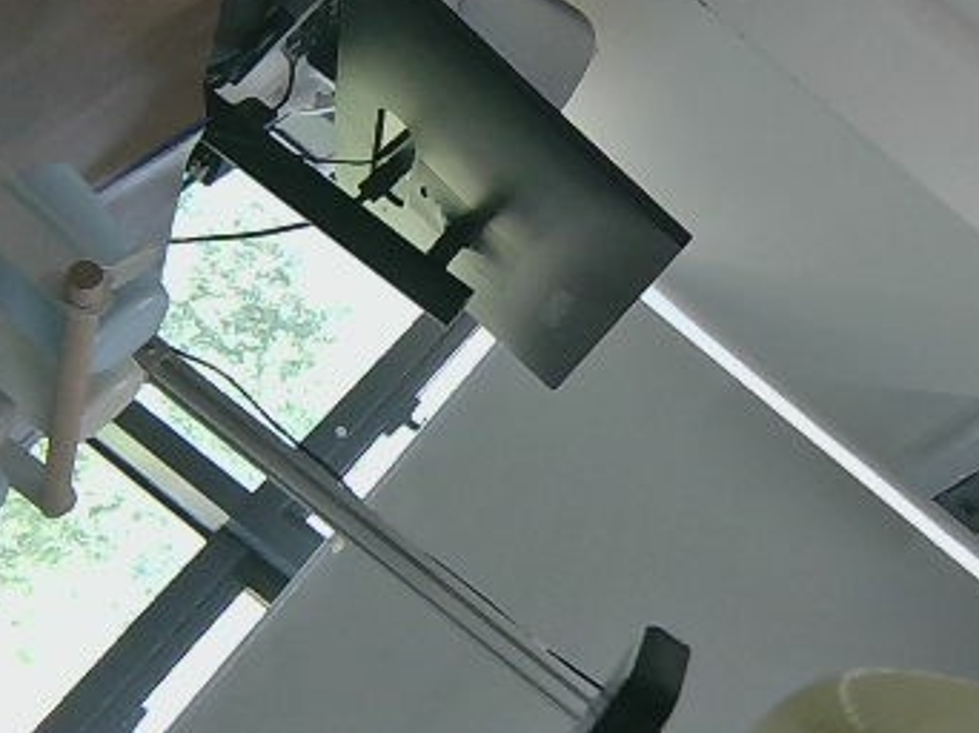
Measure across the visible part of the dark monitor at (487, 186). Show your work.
True span ≈ 31.8 cm
Endpoints: (337, 43), (621, 313)
Apparent span = √((621 - 337)² + (313 - 43)²) = 392 px
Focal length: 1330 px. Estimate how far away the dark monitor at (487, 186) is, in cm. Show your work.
Depth = focal length × true span / apparent span = 1330 × 31.8 / 392 = 107.9 cm
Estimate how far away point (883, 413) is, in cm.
279.7
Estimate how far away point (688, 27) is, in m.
2.364
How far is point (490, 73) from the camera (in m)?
0.946
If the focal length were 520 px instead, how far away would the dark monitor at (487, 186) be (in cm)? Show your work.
Depth = focal length × true span / apparent span = 520 × 31.8 / 392 = 42.2 cm
